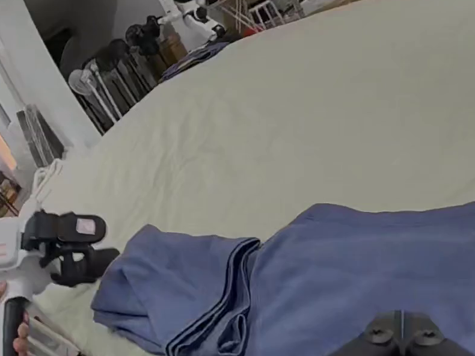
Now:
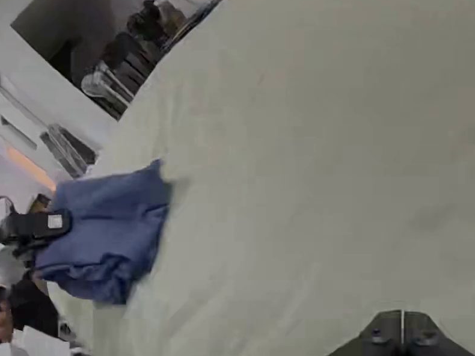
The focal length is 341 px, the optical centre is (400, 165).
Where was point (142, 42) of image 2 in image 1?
[136, 55]
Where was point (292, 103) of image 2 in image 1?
[300, 165]
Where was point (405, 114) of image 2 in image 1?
[386, 192]
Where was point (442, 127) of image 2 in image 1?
[409, 205]
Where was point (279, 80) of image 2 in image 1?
[289, 143]
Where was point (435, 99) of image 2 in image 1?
[407, 185]
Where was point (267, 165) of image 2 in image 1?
[276, 208]
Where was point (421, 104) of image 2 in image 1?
[397, 187]
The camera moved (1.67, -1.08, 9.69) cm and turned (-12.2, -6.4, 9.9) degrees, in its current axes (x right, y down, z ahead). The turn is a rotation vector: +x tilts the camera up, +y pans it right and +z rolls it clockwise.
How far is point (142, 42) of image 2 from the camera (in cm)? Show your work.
Same point in image 1: (136, 55)
Lens distortion: too large to triangulate
Estimated depth: about 387.1 cm
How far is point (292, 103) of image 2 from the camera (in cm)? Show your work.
Same point in image 1: (300, 165)
Lens distortion: small
Without the rotation = (300, 165) rotated by (12.2, 6.4, -9.9) degrees = (334, 107)
Parallax in x = 334 - 292 = 42 px
Pixels from centre = 334 - 400 = -66 px
Depth = (focal length * move right - pixels from centre * move ahead) / parallax = (341 * 1.67 - (-66) * 9.69) / 42 = (569.47 - (-639.54)) / 42 = 1209.01 / 42 = 28.8 cm
